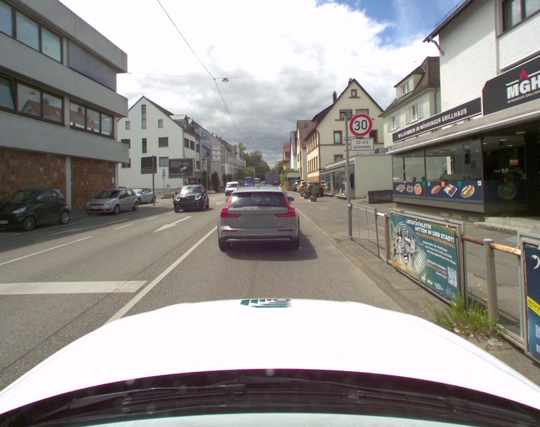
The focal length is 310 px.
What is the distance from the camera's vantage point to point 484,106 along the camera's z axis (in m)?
8.89

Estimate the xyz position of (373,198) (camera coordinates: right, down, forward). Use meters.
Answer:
(6.32, -0.98, 19.15)

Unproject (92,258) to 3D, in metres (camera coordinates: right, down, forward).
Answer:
(-3.75, 0.93, 6.51)

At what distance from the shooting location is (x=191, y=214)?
52.6 ft

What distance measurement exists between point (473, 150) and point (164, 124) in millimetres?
45891

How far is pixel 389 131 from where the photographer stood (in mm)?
29973

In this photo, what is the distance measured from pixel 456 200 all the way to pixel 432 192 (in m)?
1.49

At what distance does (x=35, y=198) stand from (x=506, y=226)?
54.9 feet

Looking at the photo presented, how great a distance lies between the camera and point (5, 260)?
680cm

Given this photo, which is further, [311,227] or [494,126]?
[311,227]

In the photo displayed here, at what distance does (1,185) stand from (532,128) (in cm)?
2036

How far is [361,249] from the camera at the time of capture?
707 centimetres

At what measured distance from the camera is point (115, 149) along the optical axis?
73.1ft

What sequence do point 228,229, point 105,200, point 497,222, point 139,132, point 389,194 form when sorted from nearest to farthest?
point 228,229, point 497,222, point 105,200, point 389,194, point 139,132

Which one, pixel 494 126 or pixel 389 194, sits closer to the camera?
pixel 494 126

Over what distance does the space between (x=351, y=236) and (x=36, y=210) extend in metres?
11.6

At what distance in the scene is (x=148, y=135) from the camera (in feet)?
163

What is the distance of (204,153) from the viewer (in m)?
59.4

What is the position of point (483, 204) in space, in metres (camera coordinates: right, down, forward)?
(6.26, -0.30, 9.26)

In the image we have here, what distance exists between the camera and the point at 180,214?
16.3 meters

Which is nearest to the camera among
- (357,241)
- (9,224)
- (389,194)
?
(357,241)

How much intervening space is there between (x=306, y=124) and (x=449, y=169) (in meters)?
42.1
